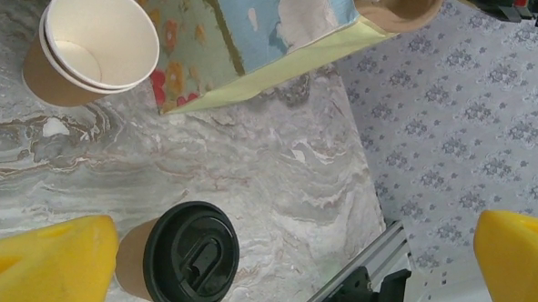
Q1. If the wrist camera rolled 180 degrees about its lens axis, on which side of the coffee would the open-topped cup appear, right or left?
A1. right

Q2. If a person looks straight into the lens, is the open-topped cup on their right side relative to the coffee?
A2. yes

